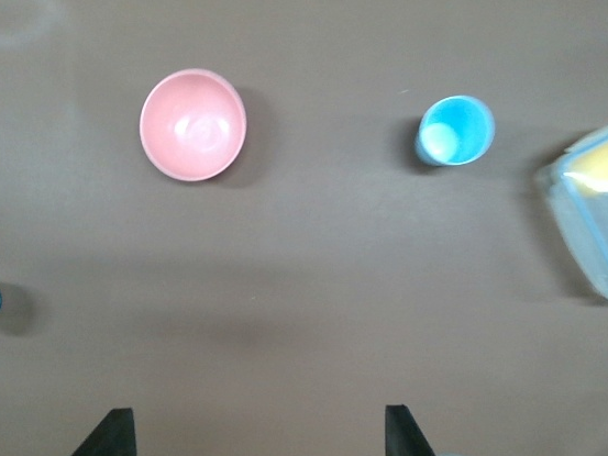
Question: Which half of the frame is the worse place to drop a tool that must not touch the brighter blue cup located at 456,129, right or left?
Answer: right

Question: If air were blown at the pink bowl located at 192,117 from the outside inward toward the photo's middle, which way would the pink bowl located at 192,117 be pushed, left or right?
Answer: right

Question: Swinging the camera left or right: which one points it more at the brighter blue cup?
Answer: right

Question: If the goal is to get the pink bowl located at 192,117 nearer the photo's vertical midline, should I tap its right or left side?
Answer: left

